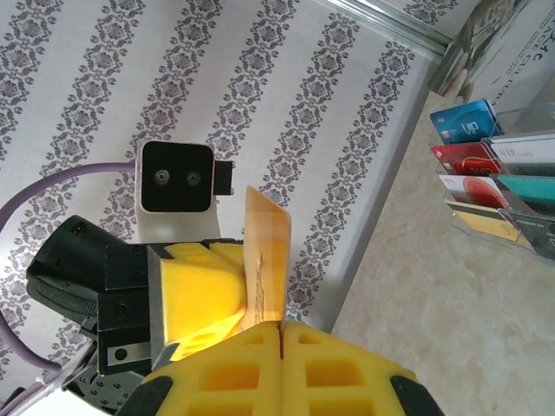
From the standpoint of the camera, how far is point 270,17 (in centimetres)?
67.8

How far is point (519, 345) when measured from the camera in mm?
296

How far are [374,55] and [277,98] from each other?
0.739 ft

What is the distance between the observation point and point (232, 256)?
0.511 ft

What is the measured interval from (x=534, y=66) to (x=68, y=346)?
32.57 inches

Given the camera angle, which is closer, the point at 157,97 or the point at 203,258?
the point at 203,258

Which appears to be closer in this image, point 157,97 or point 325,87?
point 157,97

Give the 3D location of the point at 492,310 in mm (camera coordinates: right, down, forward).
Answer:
(214, 99, 337)

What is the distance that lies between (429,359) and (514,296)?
12.6cm

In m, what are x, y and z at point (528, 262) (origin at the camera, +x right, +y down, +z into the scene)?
(0.237, 0.048, 0.318)

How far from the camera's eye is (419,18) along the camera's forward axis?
2.205 feet

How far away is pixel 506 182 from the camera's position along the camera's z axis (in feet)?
0.95

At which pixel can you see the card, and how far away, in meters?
(266, 251), 0.099 meters

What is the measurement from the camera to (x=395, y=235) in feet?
1.91

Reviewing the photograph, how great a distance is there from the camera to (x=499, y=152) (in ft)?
0.92

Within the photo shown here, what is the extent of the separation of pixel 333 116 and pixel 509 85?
0.37 m

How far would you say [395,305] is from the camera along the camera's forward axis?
0.50 metres

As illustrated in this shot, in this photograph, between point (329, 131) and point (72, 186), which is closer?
point (72, 186)
